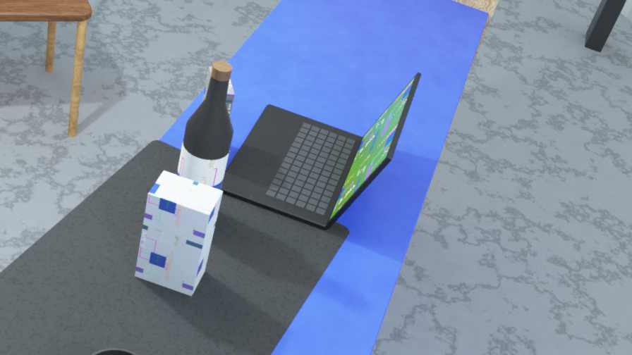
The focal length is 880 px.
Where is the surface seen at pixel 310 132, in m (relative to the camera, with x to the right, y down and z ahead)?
(-0.012, -0.090, 1.771)

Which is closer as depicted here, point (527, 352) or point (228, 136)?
point (228, 136)

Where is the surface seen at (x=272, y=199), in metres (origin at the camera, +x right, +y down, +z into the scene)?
(-0.078, 0.040, 1.577)

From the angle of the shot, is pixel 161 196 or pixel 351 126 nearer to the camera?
pixel 161 196

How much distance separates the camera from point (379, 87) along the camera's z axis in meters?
2.004

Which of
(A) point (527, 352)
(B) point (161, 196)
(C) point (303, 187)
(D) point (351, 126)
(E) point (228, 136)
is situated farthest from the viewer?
(A) point (527, 352)

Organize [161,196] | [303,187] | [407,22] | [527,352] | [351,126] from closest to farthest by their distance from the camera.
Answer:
[161,196], [303,187], [351,126], [407,22], [527,352]

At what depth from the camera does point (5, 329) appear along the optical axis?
1.230 metres

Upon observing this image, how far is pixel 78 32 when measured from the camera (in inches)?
103.71

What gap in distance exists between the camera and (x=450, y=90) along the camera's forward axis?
6.802 feet

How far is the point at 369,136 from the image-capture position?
1.727 metres

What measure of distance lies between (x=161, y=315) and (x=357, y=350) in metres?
0.302

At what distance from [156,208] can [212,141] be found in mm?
155

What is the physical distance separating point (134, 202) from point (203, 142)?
0.209 meters

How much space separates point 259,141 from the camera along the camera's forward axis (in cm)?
170.8

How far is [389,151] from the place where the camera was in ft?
4.783

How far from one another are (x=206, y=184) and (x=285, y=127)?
375 mm

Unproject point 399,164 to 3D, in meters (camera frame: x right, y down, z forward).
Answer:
(0.169, -0.026, 1.783)

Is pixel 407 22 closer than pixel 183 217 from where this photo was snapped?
No

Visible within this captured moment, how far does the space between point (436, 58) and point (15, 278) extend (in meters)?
1.236

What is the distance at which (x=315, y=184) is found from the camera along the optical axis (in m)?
1.642

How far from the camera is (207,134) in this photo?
1.370 m

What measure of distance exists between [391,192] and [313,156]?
0.165m
